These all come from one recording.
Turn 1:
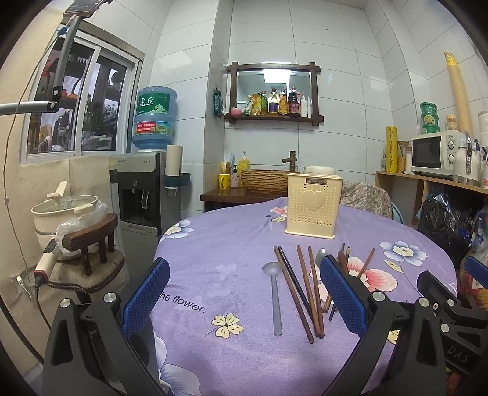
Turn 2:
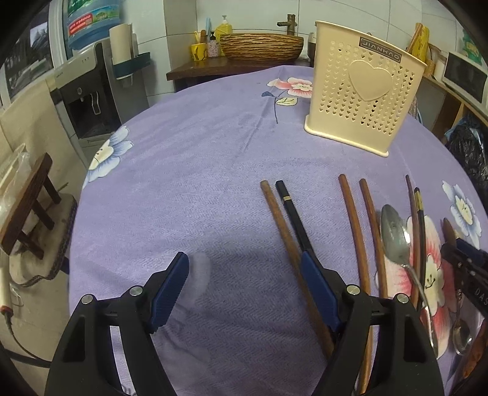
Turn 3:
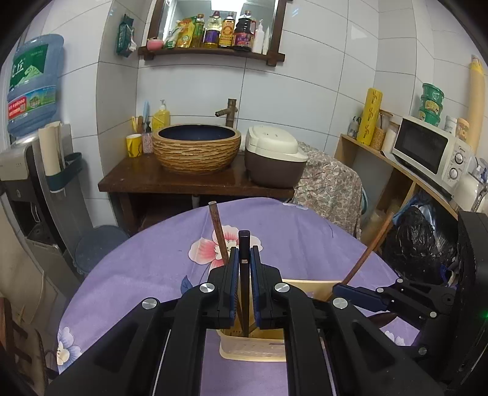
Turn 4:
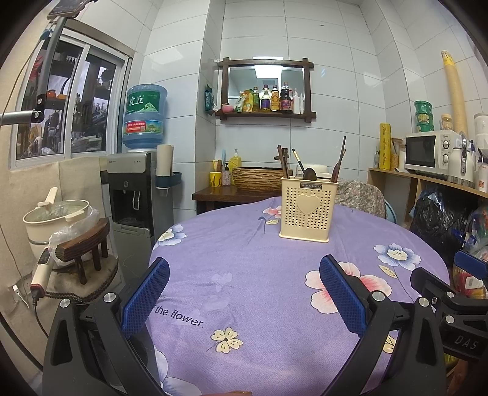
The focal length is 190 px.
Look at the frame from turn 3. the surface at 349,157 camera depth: 1.156 m.
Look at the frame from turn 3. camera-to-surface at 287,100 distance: 0.926 m.
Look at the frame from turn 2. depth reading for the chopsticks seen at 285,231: 0.136 m.
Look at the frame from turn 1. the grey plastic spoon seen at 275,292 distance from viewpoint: 0.245 m.
